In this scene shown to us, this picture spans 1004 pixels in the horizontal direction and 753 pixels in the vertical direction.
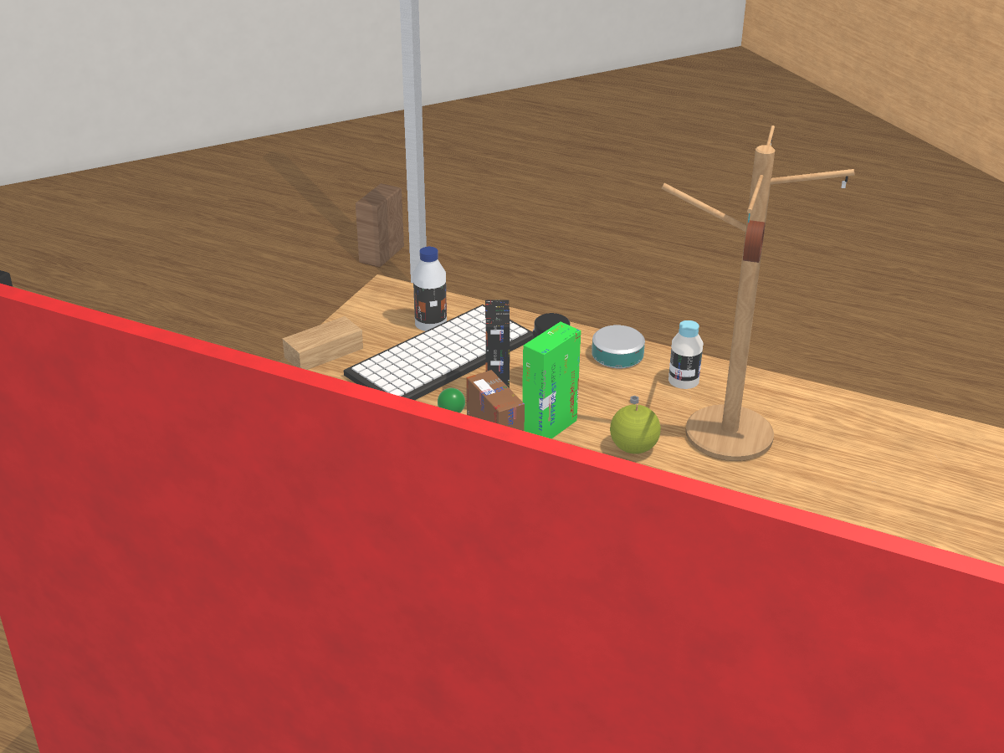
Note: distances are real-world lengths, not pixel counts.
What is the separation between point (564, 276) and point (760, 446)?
2.114m

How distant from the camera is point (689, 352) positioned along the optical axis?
2005mm

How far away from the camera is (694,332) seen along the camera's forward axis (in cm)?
199.8

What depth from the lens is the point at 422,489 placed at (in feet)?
3.921

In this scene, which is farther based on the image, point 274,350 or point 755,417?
point 274,350

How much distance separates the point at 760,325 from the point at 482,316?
1726 millimetres

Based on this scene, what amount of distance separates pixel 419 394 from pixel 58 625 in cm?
65.1

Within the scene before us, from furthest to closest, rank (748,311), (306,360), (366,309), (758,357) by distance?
(758,357) > (366,309) > (306,360) > (748,311)

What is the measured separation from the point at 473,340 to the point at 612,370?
9.15 inches

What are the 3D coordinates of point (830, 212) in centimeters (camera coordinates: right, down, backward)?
(109.7, -54.6, -432.7)

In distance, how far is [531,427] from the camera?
6.271ft

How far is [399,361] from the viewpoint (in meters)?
2.078

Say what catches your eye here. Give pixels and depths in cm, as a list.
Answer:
- ball (452, 400): 195.2 cm
- box (498, 338): 191.5 cm

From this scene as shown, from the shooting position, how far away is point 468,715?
52.67 inches

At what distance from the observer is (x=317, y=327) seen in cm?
212.2

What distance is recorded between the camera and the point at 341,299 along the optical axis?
384.3 centimetres

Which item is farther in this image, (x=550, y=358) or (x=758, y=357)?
(x=758, y=357)

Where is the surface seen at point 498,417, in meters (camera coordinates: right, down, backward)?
(-0.005, 0.053, -1.664)
